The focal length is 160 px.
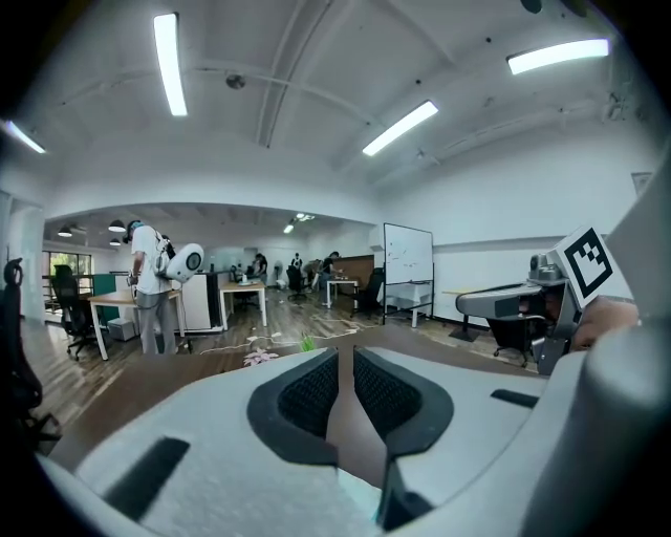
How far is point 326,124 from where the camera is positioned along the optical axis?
2102mm

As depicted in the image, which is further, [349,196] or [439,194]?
[349,196]

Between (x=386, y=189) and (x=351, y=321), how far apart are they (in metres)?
3.197

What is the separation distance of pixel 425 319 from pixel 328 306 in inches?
90.53

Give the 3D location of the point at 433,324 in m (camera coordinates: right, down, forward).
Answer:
(1.648, 1.009, 2.555)

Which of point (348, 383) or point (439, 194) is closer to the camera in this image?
point (348, 383)

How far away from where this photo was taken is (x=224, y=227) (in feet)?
14.711

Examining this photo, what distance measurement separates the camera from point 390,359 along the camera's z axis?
85 millimetres

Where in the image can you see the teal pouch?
(364, 495)

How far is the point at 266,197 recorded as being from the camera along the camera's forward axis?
248.2 cm

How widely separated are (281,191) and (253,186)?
0.508 meters

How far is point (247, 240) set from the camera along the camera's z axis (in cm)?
489.9

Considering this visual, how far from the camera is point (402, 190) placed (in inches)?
127.61

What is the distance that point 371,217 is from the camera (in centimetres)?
366.5

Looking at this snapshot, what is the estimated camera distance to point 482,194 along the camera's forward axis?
6.195 feet

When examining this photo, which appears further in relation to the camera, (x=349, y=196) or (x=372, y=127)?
(x=349, y=196)

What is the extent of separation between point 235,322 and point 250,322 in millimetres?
295

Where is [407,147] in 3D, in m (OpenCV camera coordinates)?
(1.151, -2.157, 2.290)
